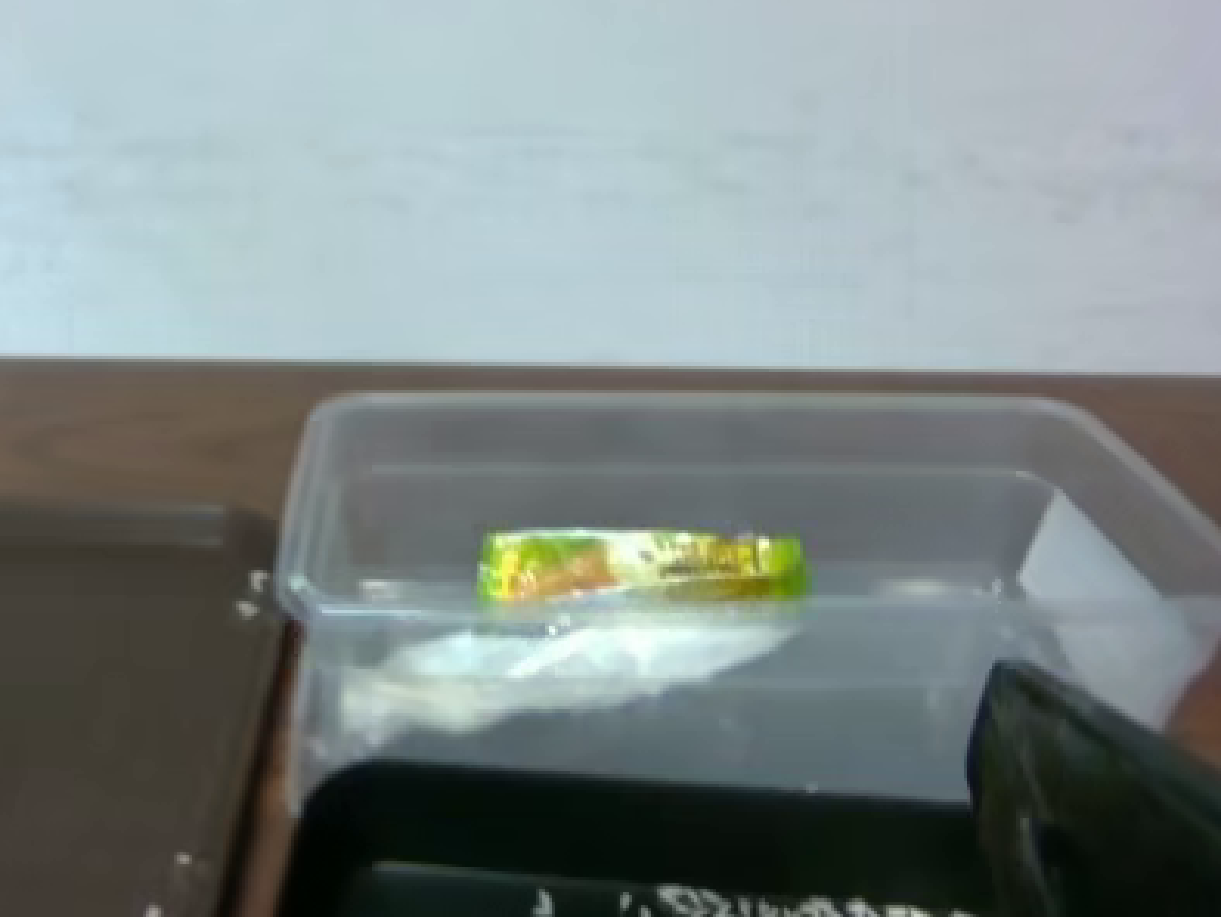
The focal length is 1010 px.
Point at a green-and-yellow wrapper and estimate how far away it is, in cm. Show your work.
Pixel: (565, 565)
Opposite edges: (481, 567), (803, 563)
Span in the image = √((803 - 481)² + (567 - 563)²) = 322 px
True span ≈ 13.1 cm
Distance = focal length · true span / span in the image = 1010 · 13.1 / 322 = 41.1 cm
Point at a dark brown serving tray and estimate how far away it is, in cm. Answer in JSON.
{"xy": [103, 611], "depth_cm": 44.6}
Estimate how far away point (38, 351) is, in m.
0.662
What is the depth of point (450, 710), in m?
0.321
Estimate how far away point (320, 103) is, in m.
0.585
